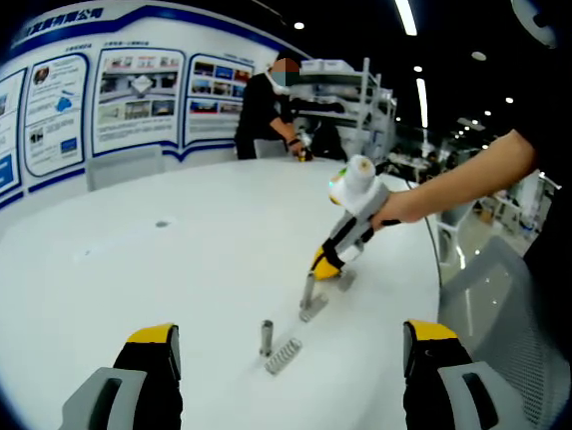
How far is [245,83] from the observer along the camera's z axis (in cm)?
235.6

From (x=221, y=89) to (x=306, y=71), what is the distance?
1.098 metres

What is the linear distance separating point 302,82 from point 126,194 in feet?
9.957

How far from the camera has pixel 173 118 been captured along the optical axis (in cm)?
181.8

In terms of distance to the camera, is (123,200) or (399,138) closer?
(123,200)

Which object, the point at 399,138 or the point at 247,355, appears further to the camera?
the point at 399,138

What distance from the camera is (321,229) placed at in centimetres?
52.3

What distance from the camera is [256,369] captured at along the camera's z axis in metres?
0.187

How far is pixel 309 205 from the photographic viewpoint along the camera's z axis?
0.676 meters

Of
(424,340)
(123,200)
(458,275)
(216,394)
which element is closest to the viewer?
(424,340)

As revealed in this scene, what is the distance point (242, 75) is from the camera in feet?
7.430

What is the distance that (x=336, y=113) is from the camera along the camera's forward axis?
2.209m

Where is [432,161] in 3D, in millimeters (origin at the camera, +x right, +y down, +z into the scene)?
(3287, -1256, 3833)

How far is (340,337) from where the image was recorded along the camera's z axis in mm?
236

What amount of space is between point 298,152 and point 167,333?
60.20 inches

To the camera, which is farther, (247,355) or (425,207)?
(425,207)

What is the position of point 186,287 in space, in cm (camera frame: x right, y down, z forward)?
(-15.6, 11.1, 28.9)

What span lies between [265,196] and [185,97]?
191.9 centimetres

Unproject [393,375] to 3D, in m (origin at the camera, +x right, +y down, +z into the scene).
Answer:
(0.132, 0.192, 0.177)

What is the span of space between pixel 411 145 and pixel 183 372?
5211 mm

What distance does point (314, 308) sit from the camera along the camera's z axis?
28.0 cm

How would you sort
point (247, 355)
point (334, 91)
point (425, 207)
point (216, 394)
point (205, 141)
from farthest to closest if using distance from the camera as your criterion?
point (334, 91) → point (205, 141) → point (425, 207) → point (247, 355) → point (216, 394)

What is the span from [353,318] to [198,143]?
2.420m
